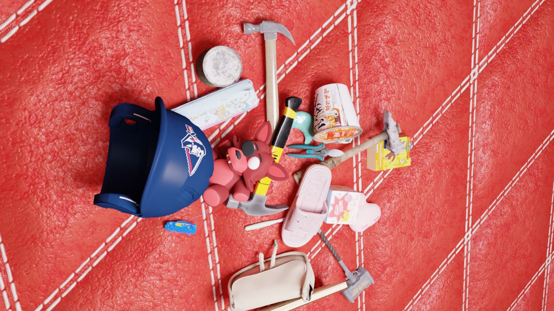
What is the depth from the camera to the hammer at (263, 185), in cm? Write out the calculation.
Edge pixels: (299, 98), (233, 208)
Real span parallel to the image plane ≈ 32.5 cm
Span in pixels = √((299 − 233)² + (208 − 98)²) = 128 px
Focal length ≈ 400 px
Depth = focal length × real span ÷ span in pixels = 400 × 32.5 ÷ 128 = 101.6 cm
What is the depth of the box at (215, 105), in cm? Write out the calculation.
Edge pixels: (178, 113), (252, 82)
Real span parallel to the image plane ≈ 19.0 cm
Span in pixels = √((252 − 178)² + (113 − 82)²) = 80 px
Depth = focal length × real span ÷ span in pixels = 400 × 19.0 ÷ 80 = 95.0 cm
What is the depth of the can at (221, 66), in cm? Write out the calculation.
Edge pixels: (195, 66), (242, 66)
Real span parallel to the image plane ≈ 10.6 cm
Span in pixels = 242 − 195 = 47 px
Depth = focal length × real span ÷ span in pixels = 400 × 10.6 ÷ 47 = 90.2 cm
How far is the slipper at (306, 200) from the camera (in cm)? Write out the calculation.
Edge pixels: (326, 166), (292, 247)
Real span parallel to the image plane ≈ 23.0 cm
Span in pixels = √((326 − 292)² + (247 − 166)²) = 88 px
Depth = focal length × real span ÷ span in pixels = 400 × 23.0 ÷ 88 = 104.5 cm
